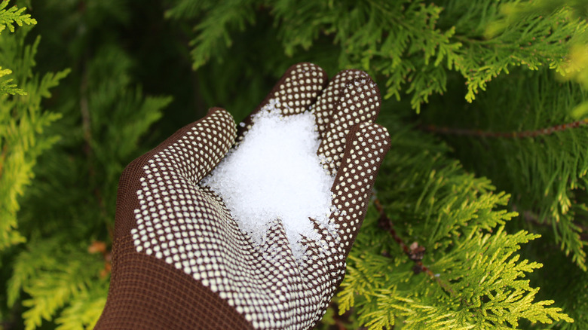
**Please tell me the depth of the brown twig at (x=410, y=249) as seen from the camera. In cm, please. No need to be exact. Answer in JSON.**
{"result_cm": 26}

